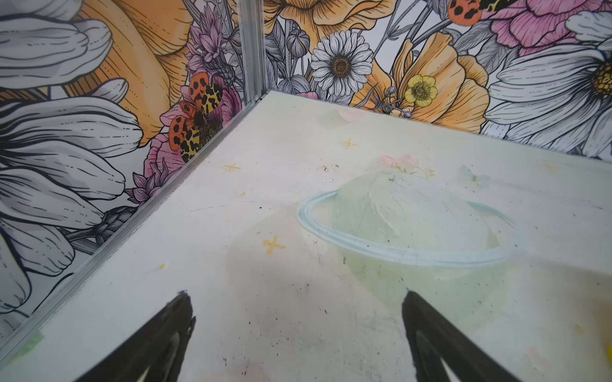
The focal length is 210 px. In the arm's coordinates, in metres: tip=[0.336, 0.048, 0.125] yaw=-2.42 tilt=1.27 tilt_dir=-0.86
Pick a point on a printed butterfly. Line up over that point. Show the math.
Printed butterfly: pixel (194, 130)
Going straight down, the gripper lands at: (291, 361)
Error right in the image ≈ -0.178 m
Error up in the image ≈ 0.307 m
Image right, in the arm's axes = (cos(yaw), sin(yaw)) = (cos(-2.42), sin(-2.42)) = (-0.751, -0.661)
Image up, in the arm's axes = (-sin(yaw), cos(yaw)) = (0.661, -0.751)
Move = error right × image right + error up × image up = -0.178 × (-0.751, -0.661) + 0.307 × (0.661, -0.751) = (0.337, -0.113) m
New position = tip + move = (0.336, 0.048) + (0.337, -0.113) = (0.673, -0.065) m
Distance to move = √(0.337² + (-0.113)²) = 0.355 m
Lined up already (within 0.02 m)? 0.355 ≥ 0.02, so no
